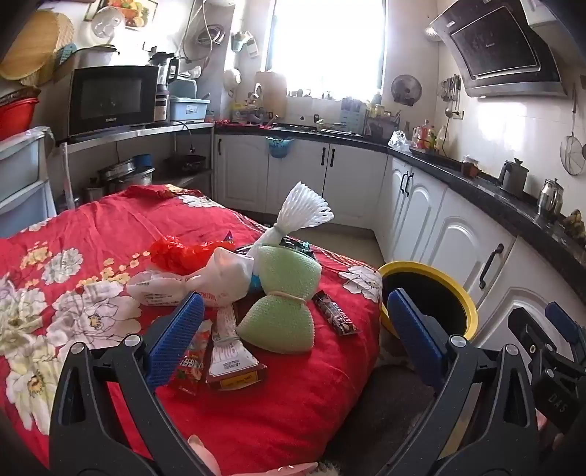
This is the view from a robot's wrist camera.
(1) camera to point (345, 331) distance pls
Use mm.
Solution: Roughly 254 millimetres.
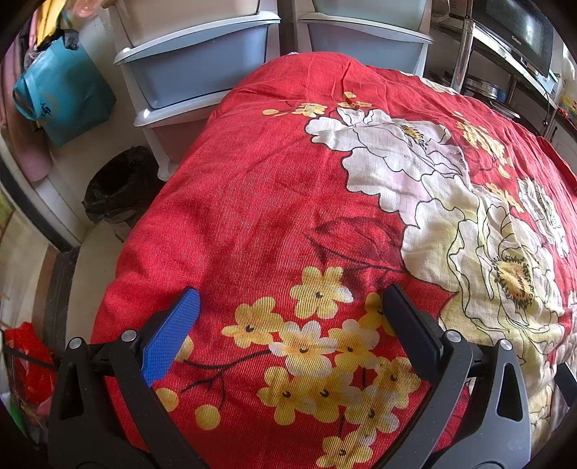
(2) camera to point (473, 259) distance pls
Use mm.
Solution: Roughly 95 millimetres.
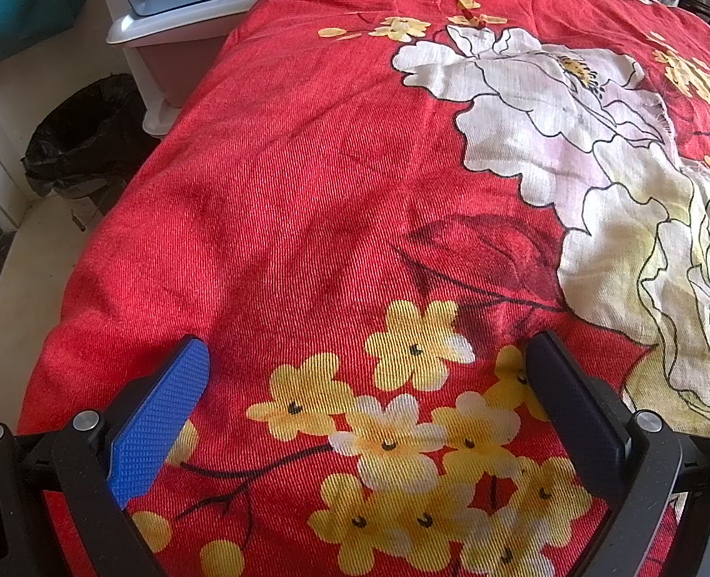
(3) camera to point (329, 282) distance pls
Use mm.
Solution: Roughly 93 millimetres.
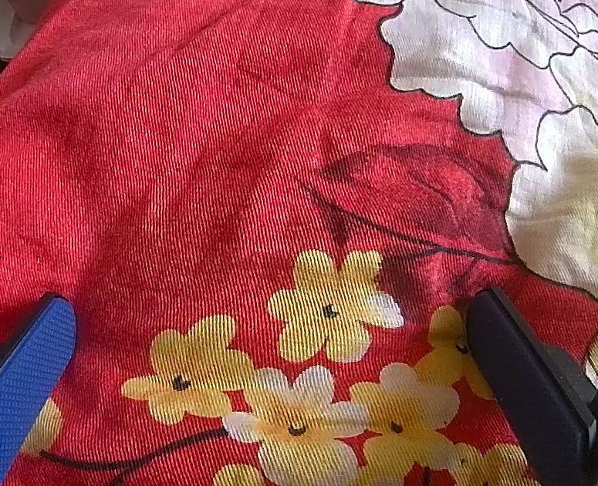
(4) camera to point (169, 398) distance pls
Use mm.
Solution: Roughly 91 millimetres.
